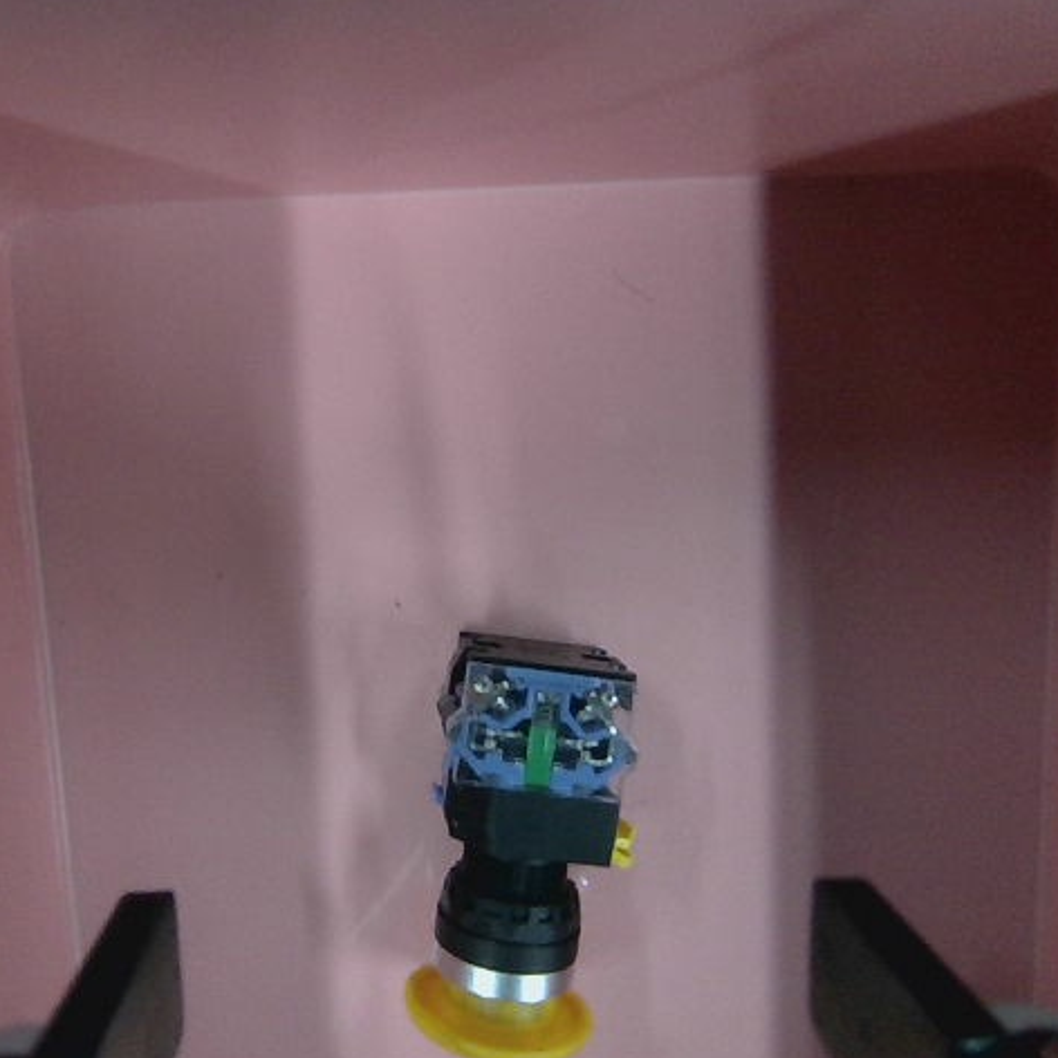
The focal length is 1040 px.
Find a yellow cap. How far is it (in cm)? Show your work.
Position in the image: (503, 1034)
Edges: (409, 1005), (588, 1039)
Size in the image = sqrt((588 - 409)^2 + (1039 - 1005)^2) = 182 px
Real size: about 3.6 cm
Depth = focal length * real size / size in the image = 1040 * 3.6 / 182 = 20.6 cm
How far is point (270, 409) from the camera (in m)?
0.217
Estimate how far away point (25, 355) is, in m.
0.214
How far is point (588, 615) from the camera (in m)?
0.224
